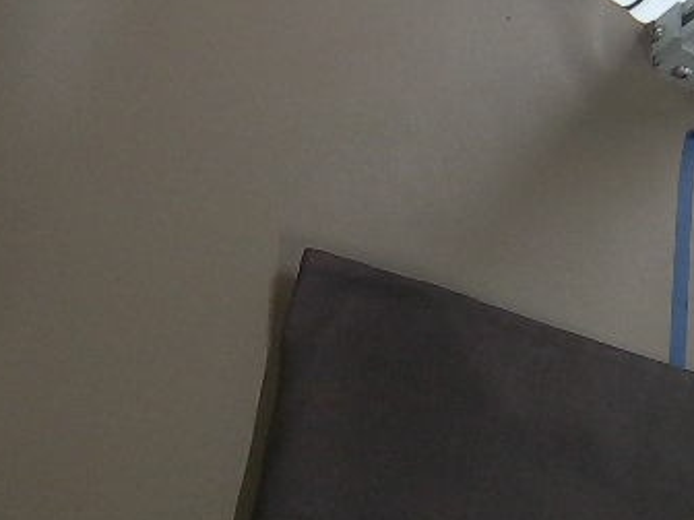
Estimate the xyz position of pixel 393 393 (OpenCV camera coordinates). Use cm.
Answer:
(1.9, 5.5, 39.8)

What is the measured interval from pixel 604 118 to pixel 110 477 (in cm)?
31.1

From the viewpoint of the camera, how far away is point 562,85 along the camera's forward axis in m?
0.500

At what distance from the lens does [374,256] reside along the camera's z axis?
419 mm

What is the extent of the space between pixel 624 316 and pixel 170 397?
22.6cm

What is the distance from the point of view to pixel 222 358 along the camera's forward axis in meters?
0.375

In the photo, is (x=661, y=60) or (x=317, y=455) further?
(x=661, y=60)

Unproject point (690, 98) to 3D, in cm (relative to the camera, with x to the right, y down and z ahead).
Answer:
(19.4, -9.1, 53.5)

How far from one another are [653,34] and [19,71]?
33.7cm

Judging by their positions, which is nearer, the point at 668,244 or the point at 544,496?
the point at 544,496

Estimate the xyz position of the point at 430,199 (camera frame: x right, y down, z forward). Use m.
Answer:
(0.039, -0.028, 0.441)

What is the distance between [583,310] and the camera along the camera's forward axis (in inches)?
17.88

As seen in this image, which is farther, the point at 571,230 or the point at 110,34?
the point at 571,230

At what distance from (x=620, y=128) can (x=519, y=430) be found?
0.602 feet

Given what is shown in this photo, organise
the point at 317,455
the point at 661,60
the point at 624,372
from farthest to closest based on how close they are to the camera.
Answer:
the point at 661,60 → the point at 624,372 → the point at 317,455

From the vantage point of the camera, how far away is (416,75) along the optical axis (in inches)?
18.24

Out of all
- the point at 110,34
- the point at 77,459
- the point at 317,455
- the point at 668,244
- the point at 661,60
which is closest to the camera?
the point at 77,459

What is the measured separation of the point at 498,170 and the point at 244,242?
13.9 centimetres

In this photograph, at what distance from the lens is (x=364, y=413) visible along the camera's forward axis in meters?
0.390

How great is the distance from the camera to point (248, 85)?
16.63 inches

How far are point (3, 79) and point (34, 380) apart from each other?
0.121m

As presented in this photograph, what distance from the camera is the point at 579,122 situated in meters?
0.496

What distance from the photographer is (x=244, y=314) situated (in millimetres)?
385
